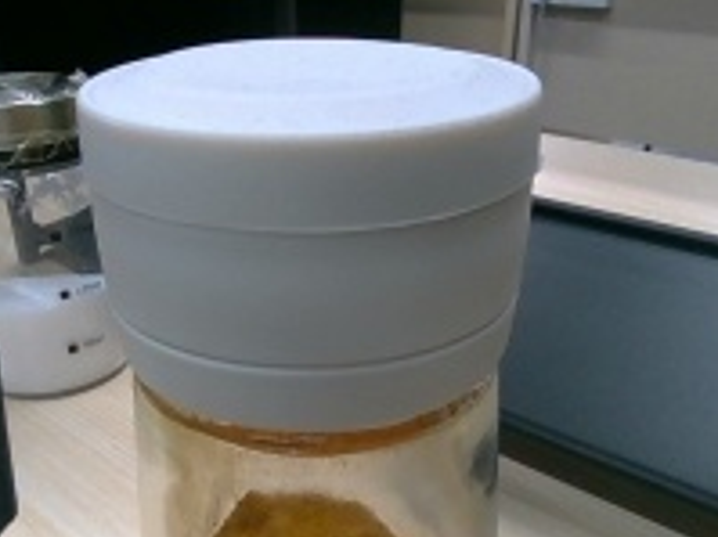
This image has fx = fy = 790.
Query: Please identify which of the spot at pixel (467, 473) and the spot at pixel (593, 88) is nearest the camera.
Result: the spot at pixel (467, 473)
Query: How far is the spot at pixel (456, 210) from me, looking through this camera? Roughly is fine.
Result: I'd estimate 3 inches.
Query: i need the depth for the spot at pixel (712, 63)
Roughly is fine.
Result: About 62 inches from the camera.
